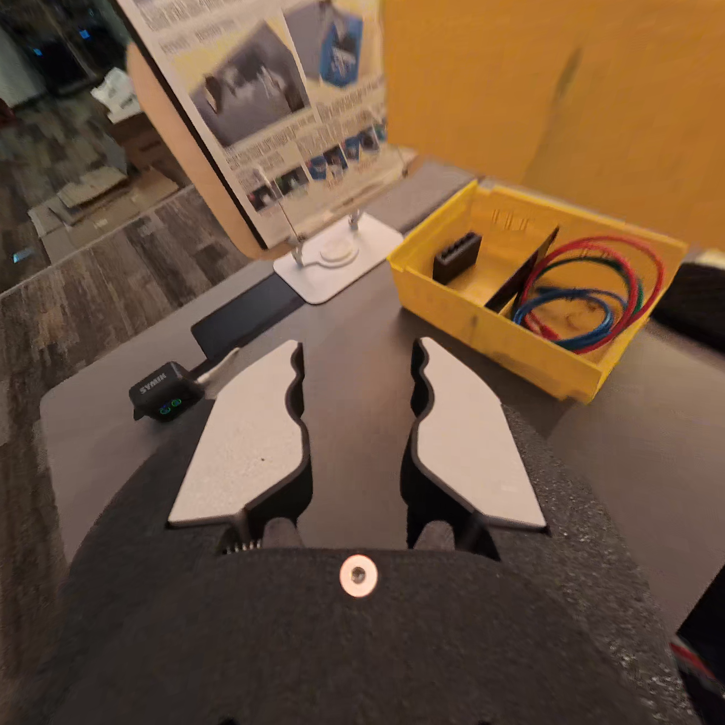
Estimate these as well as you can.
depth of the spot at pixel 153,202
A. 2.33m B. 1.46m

A

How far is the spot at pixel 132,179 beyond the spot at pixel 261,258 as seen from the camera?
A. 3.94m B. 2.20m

B

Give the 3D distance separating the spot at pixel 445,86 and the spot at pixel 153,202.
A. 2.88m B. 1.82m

A

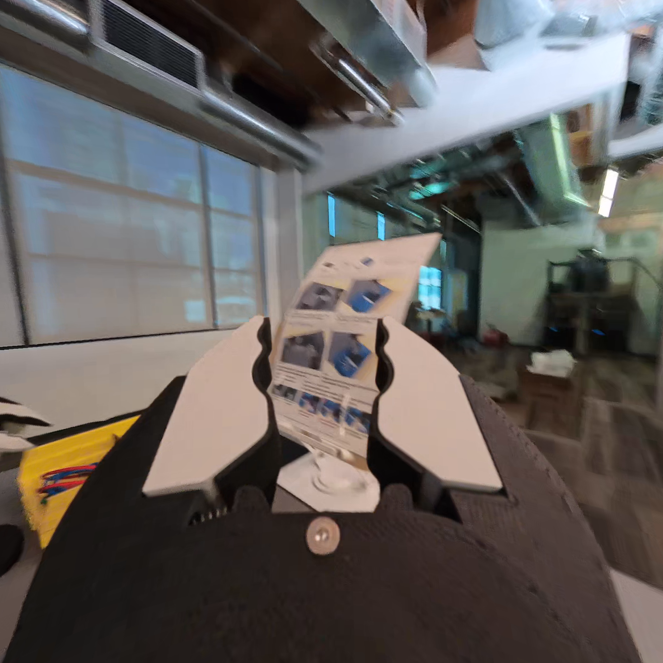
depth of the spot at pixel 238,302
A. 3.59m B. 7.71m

A

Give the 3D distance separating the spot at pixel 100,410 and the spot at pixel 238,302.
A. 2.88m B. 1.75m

B

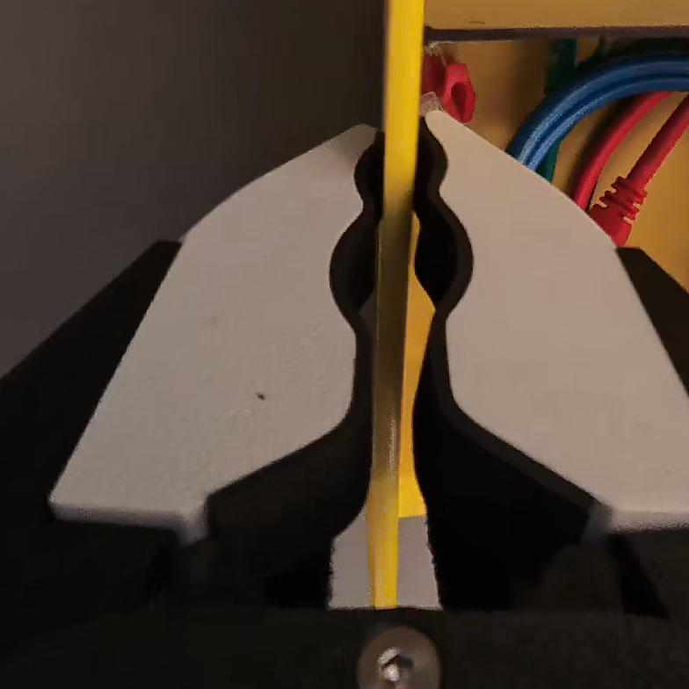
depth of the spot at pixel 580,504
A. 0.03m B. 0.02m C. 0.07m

C

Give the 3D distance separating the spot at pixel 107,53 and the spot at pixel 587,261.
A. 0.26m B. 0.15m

B

